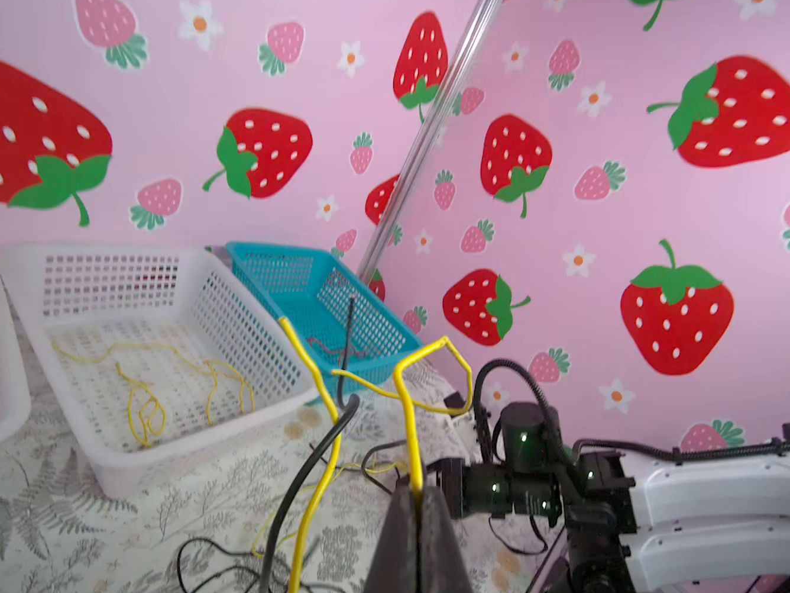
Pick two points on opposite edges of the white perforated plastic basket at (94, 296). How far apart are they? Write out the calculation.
Physical span ≈ 27.8 cm
Edge pixels: (50, 383), (245, 288)
Apparent span = sqrt((245 - 50)^2 + (383 - 288)^2) = 217 px
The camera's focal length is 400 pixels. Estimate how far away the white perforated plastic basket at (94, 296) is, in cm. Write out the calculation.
Distance = focal length * physical span / apparent span = 400 * 27.8 / 217 = 51.2 cm
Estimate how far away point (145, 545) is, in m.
0.388
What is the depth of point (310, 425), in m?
0.613
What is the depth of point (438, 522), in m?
0.079
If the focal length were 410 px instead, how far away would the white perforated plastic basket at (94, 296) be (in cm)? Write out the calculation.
Distance = focal length * physical span / apparent span = 410 * 27.8 / 217 = 52.5 cm
